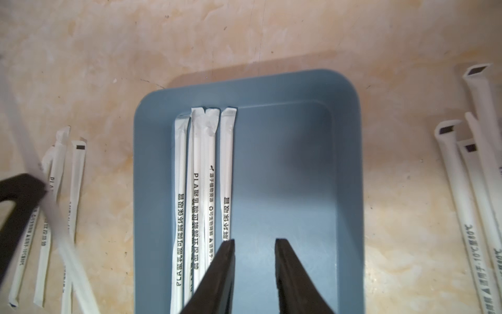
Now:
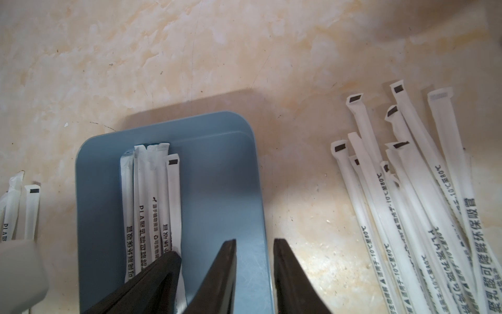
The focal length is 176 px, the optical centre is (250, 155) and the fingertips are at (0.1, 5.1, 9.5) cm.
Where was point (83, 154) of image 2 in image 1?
[140, 111]
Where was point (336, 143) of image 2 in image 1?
[445, 123]
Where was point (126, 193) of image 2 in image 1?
[180, 158]
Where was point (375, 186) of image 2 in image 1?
[495, 179]
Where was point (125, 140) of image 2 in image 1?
[182, 100]
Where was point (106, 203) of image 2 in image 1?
[158, 166]
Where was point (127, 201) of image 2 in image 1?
[180, 166]
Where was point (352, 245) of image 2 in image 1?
[446, 244]
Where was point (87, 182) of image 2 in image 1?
[142, 142]
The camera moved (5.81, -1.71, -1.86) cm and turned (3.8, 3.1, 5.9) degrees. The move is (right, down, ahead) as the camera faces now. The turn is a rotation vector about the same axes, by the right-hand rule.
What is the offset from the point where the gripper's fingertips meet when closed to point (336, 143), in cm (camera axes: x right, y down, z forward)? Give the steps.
In image 1: (445, 123)
Lens distortion: small
Without the rotation = (445, 123) rotated by (-3.8, -3.1, -5.9) degrees = (419, 118)
Disparity in x = 419 − 336 = 83 px
Pixels from centre = 419 − 250 = 169 px
Depth = (focal length × move right − pixels from centre × move ahead) ÷ disparity = (176 × 5.81 − 169 × (-1.86)) ÷ 83 = (1022.56 − (-314.34)) ÷ 83 = 1336.9 ÷ 83 = 16.1 cm
Right of the camera = (x − centre x) × depth ÷ focal length = (336 − 250) × 16.1 ÷ 176 = 7.9 cm
Down from the camera = (y − centre y) × depth ÷ focal length = (143 − 155) × 16.1 ÷ 176 = -1.1 cm
From the fingertips = (right, down, depth) − fingertips = (7.9, -1.1, 16.1) − (0.1, 5.1, 9.5) = (7.8, -6.2, 6.6) cm
Between the fingers? no
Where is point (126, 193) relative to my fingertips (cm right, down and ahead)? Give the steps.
In image 1: (180, 158)
Lens distortion: small
Without the rotation = (180, 158) rotated by (-3.8, -3.1, -5.9) degrees = (170, 178)
Disparity in x = 170 − 126 = 44 px
Pixels from centre = 170 − 250 = -80 px
Depth = (focal length × move right − pixels from centre × move ahead) ÷ disparity = (176 × 5.81 − (-80) × (-1.86)) ÷ 44 = (1022.56 − 148.8) ÷ 44 = 873.76 ÷ 44 = 19.9 cm
Right of the camera ≈ -14.0 cm
Down from the camera ≈ 4.0 cm
From the fingertips = (right, down, depth) − fingertips = (-14.0, 4.0, 19.9) − (0.1, 5.1, 9.5) = (-14.1, -1.1, 10.4) cm
Between the fingers? no
